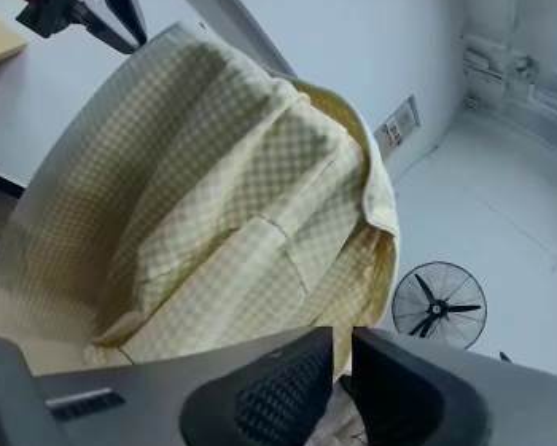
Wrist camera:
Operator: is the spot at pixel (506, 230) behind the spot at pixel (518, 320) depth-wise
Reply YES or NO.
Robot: YES
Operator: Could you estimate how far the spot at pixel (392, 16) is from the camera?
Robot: 3.8 ft
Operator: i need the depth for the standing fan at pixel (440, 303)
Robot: 5.5 ft
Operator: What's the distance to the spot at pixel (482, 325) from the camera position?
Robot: 4.7 ft
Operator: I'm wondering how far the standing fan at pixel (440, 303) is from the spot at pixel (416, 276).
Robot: 1.1 ft
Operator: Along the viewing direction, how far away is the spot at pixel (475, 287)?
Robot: 5.1 ft
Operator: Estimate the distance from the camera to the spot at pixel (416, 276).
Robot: 6.3 ft
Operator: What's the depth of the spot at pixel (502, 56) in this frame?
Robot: 4.1 ft
